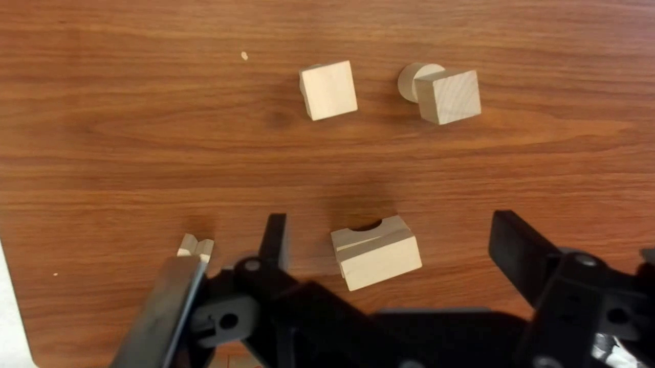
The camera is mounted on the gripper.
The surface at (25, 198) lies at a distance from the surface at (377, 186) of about 27.2cm.
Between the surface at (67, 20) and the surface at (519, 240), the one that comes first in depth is the surface at (519, 240).
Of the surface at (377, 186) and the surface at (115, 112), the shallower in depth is the surface at (115, 112).
